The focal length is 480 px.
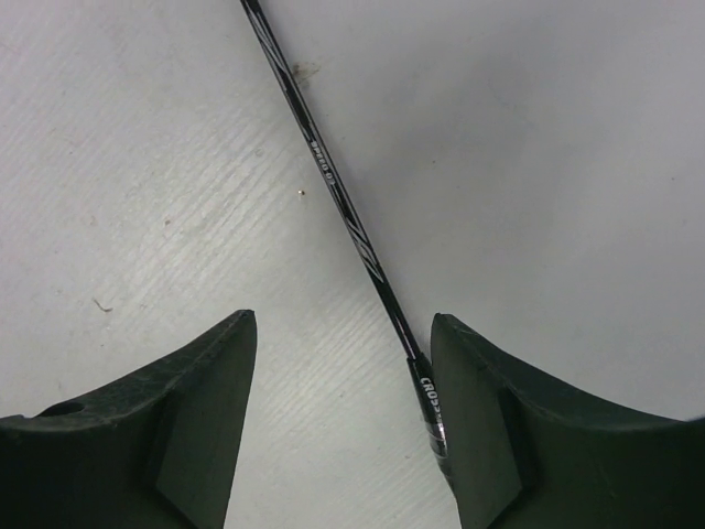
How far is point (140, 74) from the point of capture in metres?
0.203

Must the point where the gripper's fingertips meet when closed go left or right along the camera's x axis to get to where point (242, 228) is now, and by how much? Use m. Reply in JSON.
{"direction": "left", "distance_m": 0.047}

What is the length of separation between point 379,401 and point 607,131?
0.549ft

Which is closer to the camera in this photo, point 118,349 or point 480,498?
point 480,498

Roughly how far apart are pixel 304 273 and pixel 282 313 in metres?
0.023

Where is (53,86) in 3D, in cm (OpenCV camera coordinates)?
(-12.9, -7.7, 20.3)

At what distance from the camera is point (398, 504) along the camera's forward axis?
0.261 m

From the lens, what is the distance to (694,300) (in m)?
0.234

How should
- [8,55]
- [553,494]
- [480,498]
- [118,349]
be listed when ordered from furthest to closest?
1. [118,349]
2. [8,55]
3. [480,498]
4. [553,494]

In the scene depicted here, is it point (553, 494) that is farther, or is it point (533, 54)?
point (533, 54)

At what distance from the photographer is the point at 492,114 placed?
0.210 metres

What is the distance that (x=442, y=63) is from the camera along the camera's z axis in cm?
20.5

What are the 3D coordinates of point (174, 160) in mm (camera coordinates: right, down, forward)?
(-79, -46, 212)

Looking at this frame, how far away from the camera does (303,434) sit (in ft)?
0.815

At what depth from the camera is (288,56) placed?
0.203m

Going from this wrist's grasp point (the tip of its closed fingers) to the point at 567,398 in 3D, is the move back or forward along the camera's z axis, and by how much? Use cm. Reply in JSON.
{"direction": "back", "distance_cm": 6.8}

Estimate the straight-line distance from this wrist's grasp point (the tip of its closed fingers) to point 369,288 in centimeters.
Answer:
8.1

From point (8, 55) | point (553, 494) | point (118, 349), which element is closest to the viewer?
point (553, 494)

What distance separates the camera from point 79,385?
23.9 centimetres

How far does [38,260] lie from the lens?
0.729 feet

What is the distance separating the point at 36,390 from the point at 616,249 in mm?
294

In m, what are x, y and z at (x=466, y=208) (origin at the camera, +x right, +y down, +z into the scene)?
(0.052, -0.026, 0.220)

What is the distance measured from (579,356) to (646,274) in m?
0.051

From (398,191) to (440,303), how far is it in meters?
0.058

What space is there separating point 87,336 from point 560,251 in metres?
0.232

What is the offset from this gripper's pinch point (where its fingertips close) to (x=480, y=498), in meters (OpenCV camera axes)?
(0.029, 0.029, -0.054)
